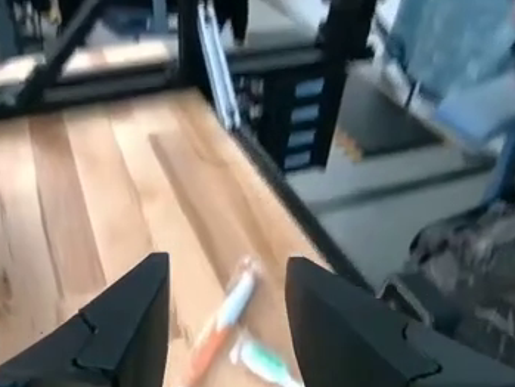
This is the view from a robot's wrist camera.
gap fingertips the orange toothbrush near (x=214, y=334): 264 mm
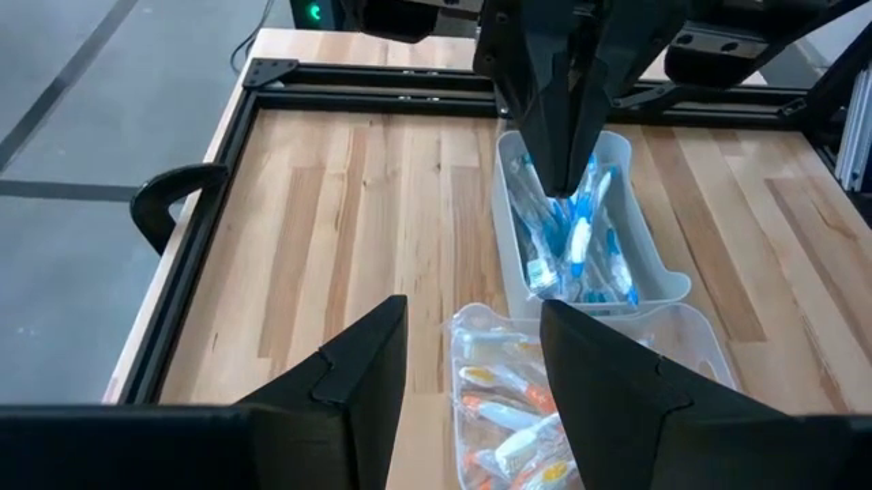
gap fingertips the blue tub near (x=660, y=283): 331 mm
